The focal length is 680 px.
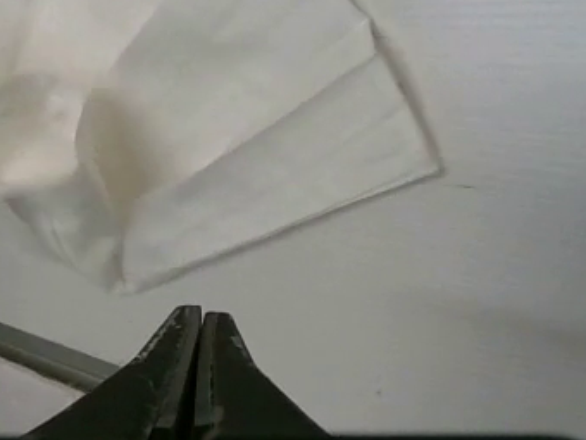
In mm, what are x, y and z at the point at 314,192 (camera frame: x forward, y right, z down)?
(348, 10, -14)

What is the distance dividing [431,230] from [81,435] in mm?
265

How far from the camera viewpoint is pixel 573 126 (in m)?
0.285

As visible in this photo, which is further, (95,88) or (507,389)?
(95,88)

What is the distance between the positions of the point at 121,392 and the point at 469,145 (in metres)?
0.243

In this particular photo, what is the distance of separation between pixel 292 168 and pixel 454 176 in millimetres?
82

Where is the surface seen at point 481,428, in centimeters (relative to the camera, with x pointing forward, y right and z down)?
(33.8, 9.3, 10.3)

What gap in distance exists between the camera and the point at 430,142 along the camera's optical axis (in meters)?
0.315

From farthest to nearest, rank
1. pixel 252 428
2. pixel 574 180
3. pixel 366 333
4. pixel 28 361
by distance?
pixel 28 361 → pixel 366 333 → pixel 574 180 → pixel 252 428

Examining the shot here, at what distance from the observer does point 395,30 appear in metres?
0.309

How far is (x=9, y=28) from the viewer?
41.9 cm

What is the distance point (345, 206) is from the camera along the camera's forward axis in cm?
34.3

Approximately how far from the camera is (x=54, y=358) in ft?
1.618

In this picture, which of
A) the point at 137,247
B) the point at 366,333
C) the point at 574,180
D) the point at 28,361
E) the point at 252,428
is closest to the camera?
the point at 252,428

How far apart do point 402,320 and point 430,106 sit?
0.350 ft

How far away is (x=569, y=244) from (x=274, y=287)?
15.3 cm

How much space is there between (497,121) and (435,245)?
0.209ft

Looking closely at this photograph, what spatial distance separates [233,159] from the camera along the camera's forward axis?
0.365 metres

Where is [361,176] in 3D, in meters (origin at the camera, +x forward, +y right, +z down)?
(0.334, 0.032, -0.021)

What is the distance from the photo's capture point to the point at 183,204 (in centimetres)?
39.0

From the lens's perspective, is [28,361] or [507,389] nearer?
[507,389]

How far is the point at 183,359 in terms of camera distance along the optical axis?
0.110m

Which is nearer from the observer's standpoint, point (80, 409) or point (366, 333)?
point (80, 409)
